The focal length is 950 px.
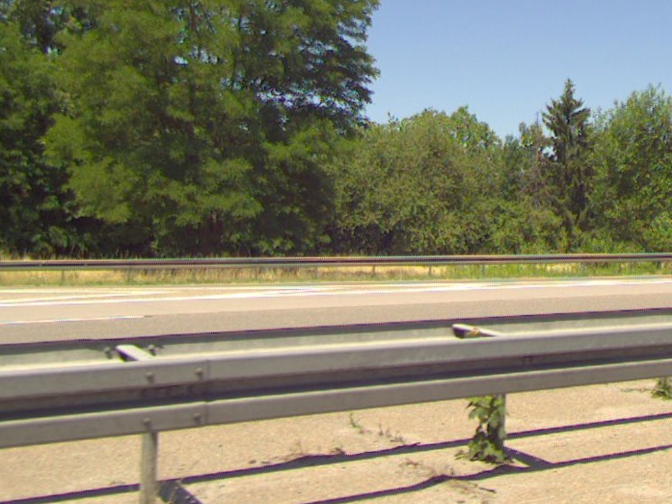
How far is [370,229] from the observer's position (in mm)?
74358

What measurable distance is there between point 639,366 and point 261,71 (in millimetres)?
39313

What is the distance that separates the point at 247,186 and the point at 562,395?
32.3 metres

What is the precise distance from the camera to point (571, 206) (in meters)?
76.4

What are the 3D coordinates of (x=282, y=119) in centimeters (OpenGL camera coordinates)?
(-218, 536, -3984)

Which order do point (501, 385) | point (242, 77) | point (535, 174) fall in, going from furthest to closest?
1. point (535, 174)
2. point (242, 77)
3. point (501, 385)

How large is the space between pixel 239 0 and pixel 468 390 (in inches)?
1356

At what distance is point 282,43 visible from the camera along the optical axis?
38.1 metres

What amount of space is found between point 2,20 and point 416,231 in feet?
102

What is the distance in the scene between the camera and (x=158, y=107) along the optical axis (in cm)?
4164

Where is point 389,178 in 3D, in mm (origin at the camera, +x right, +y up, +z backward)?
(4129, 5383, -72002)

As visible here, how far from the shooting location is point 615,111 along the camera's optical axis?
4022 centimetres

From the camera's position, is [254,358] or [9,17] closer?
[254,358]

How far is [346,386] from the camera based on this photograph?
4622 millimetres

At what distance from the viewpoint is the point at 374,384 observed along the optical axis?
4.68 meters

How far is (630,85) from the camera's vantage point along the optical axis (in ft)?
134

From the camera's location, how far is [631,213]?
3988 cm

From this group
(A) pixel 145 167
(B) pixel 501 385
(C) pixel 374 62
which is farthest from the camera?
(C) pixel 374 62

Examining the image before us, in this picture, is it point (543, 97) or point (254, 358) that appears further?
point (543, 97)

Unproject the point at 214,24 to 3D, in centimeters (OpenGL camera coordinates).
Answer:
(-475, 865, -3756)

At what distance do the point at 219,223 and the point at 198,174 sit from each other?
4554 millimetres

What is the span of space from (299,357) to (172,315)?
31.9 feet

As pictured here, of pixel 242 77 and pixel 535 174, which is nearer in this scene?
pixel 242 77
